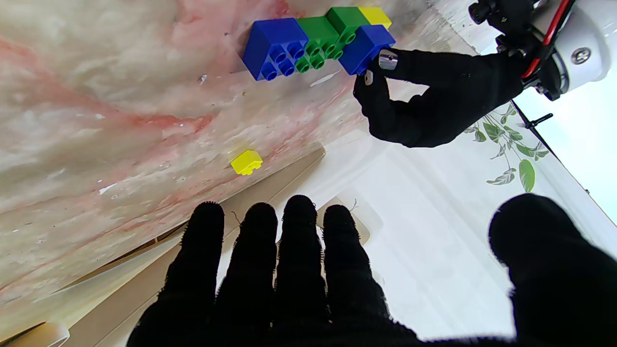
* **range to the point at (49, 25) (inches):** 3.8
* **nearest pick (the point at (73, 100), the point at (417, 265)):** point at (73, 100)
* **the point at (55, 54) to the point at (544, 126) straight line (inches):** 54.8
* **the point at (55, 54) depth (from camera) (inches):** 4.2
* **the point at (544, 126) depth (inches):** 39.7
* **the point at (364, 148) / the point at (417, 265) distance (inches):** 12.6
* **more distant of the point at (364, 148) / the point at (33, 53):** point at (364, 148)
